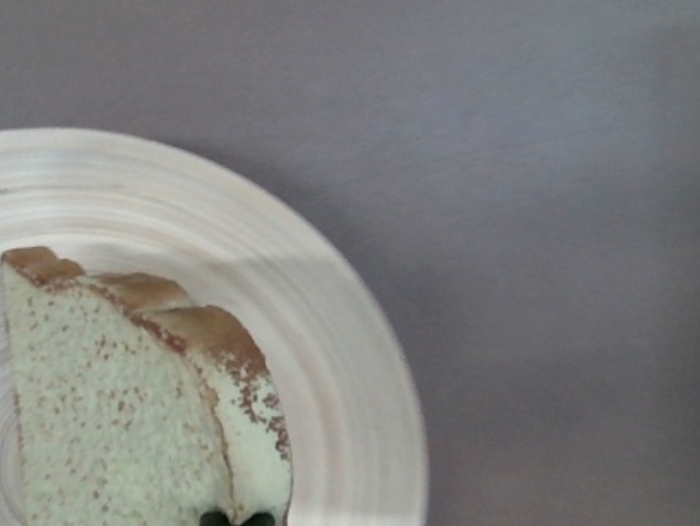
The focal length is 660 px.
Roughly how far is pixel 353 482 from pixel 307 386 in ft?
0.16

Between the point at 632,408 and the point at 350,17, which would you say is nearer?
the point at 350,17

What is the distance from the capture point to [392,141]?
1.024 feet

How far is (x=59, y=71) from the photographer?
285mm

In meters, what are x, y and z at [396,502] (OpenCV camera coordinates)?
(0.020, 0.104, 0.284)

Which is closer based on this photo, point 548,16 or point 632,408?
point 548,16

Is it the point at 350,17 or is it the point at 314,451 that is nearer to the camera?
the point at 314,451

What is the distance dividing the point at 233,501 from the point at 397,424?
148 millimetres

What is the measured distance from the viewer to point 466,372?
327 millimetres

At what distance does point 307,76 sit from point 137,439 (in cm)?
19.7

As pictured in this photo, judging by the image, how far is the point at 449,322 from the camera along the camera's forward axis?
32.4 centimetres

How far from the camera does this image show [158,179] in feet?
0.85

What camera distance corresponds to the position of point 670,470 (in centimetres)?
34.8

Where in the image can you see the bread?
[132, 427]

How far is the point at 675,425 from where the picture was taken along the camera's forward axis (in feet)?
1.14

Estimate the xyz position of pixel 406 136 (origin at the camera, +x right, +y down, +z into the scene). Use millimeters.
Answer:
(25, -58, 313)

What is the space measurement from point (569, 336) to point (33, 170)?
0.26 metres

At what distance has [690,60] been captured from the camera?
1.090 feet
